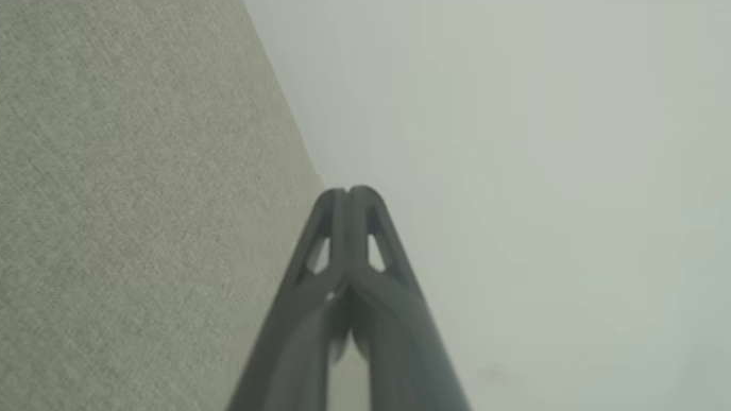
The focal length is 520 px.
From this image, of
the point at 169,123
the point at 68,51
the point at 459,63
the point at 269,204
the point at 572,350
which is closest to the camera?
the point at 68,51

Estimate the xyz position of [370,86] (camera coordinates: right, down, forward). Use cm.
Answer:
(0.6, -14.9, 64.1)

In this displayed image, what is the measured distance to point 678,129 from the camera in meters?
0.660

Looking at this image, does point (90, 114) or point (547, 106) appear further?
point (547, 106)

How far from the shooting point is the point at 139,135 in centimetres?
23.6

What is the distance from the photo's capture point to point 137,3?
0.250m

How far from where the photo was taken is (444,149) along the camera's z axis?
69.3cm

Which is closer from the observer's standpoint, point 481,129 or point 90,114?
point 90,114

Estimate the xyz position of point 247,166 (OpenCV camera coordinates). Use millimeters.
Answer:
(-75, -26, 333)

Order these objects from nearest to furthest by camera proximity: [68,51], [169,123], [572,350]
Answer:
[68,51]
[169,123]
[572,350]

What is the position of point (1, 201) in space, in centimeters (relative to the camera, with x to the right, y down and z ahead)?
(-11.6, -0.1, 16.7)

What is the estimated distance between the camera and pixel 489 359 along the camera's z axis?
0.968 m

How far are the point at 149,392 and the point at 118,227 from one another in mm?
69

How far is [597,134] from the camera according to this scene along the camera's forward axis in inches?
26.35

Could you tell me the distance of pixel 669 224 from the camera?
2.484 feet

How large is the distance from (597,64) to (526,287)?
0.383 m

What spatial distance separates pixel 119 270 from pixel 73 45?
9.2 cm

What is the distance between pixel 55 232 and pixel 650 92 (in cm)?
65.7

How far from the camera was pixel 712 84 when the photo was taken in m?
0.618

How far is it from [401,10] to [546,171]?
0.300 meters

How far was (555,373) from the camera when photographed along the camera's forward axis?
98.5 cm

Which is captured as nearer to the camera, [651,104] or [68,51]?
[68,51]

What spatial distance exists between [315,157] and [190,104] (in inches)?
16.84
